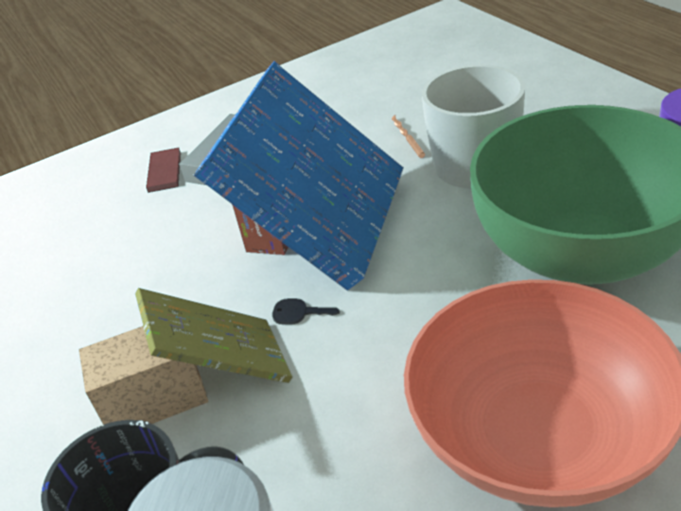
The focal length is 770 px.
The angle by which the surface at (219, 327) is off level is 42 degrees.
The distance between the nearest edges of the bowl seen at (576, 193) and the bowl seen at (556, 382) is 1.3 cm.
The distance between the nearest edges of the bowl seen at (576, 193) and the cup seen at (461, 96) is 2.2 cm.
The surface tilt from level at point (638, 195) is 45 degrees.
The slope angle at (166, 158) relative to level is 0 degrees.
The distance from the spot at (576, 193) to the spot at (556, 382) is 19.1 cm.
